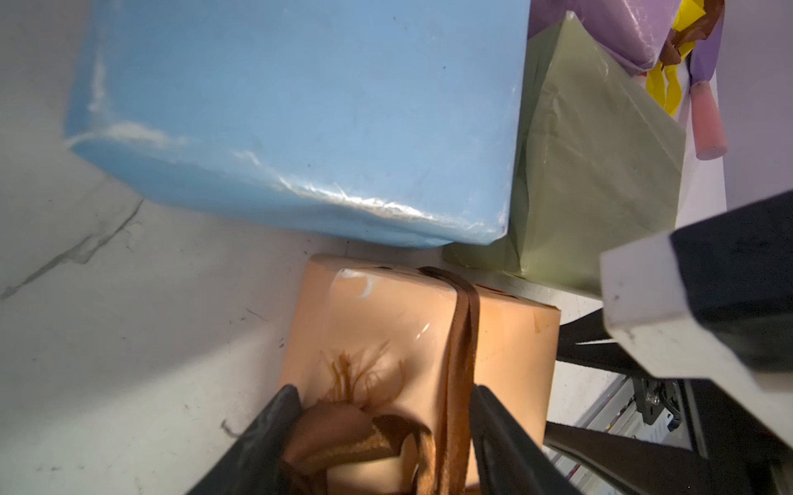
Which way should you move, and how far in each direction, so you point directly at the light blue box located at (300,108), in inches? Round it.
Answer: Left 1 in, up 3 in
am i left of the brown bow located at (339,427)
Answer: No
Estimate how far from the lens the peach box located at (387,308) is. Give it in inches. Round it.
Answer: 4 in
